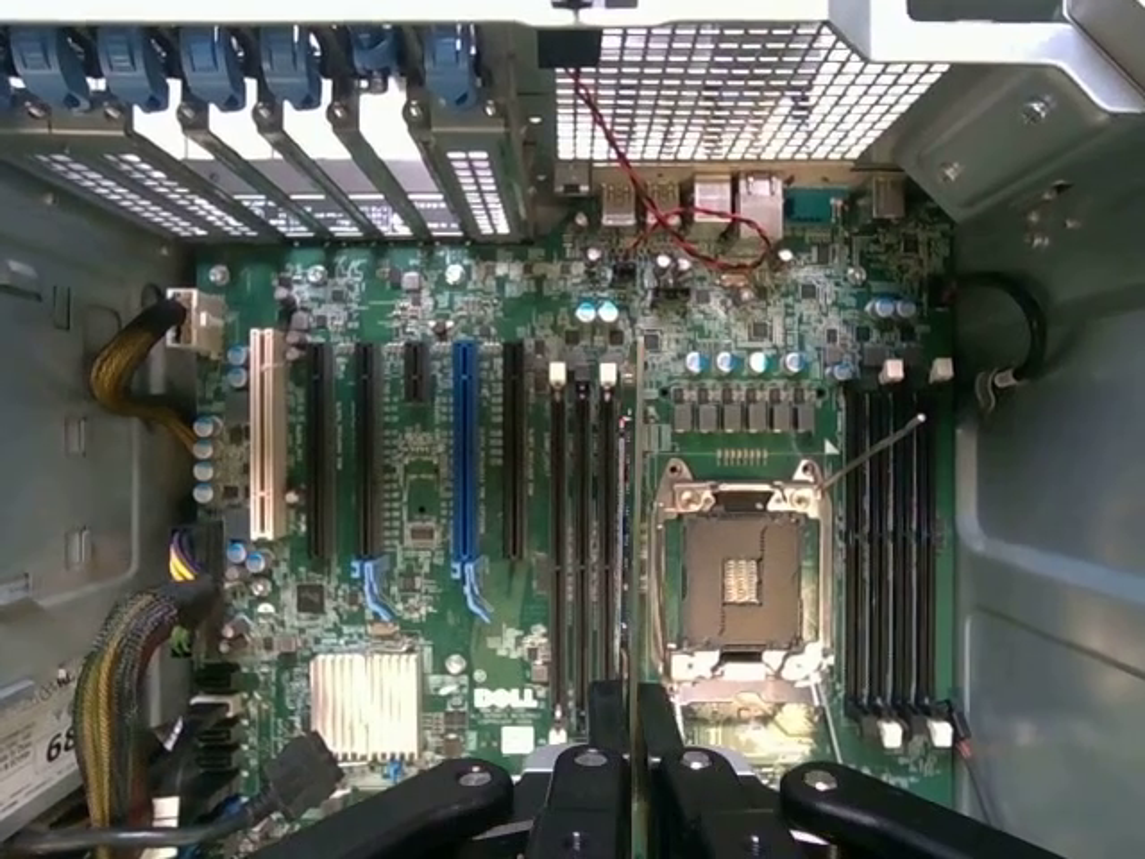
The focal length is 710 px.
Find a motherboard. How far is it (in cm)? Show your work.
Position in the image: (507, 478)
Edges: (195, 495), (950, 495)
Apparent span = 950 - 195 = 755 px
Physical span ~ 31.7 cm
Depth = focal length * physical span / apparent span = 710 * 31.7 / 755 = 29.8 cm
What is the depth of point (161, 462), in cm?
28.3
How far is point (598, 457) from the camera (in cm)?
29.7
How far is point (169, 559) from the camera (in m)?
0.288
